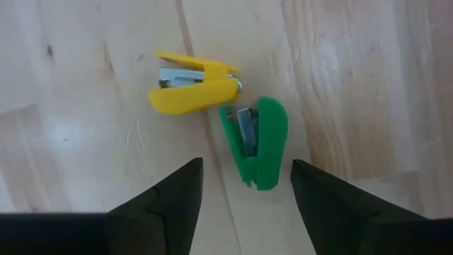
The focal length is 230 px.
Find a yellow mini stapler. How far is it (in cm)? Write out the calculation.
Location: (200, 86)
Edge pixels: (159, 82), (238, 93)
Size in pixels = √((238 - 159)² + (93 - 82)²) = 80 px
Real size ≈ 3.6 cm
Depth = focal length · real size / size in pixels = 230 · 3.6 / 80 = 10.3 cm
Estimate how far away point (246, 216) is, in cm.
11.7
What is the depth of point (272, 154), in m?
0.098
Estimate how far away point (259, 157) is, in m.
0.098
